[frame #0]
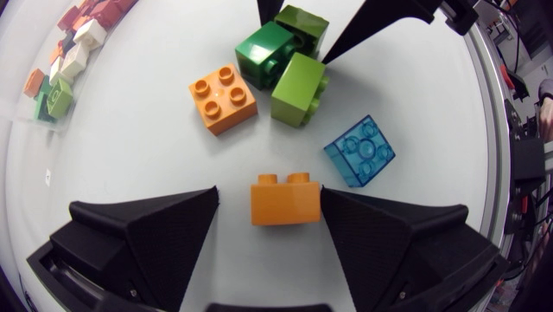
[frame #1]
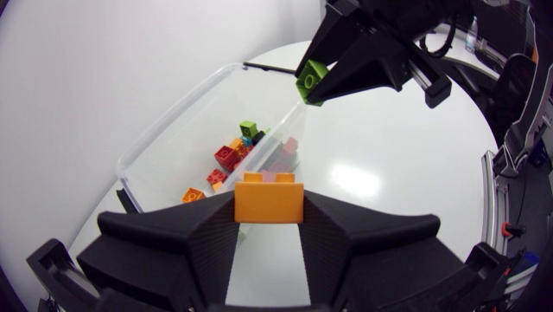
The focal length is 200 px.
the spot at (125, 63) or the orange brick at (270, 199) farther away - The spot at (125, 63)
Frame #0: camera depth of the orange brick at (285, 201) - 8.5 cm
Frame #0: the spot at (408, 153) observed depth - 12.1 cm
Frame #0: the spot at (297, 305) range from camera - 9.8 cm
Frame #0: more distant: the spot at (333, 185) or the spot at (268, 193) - The spot at (333, 185)
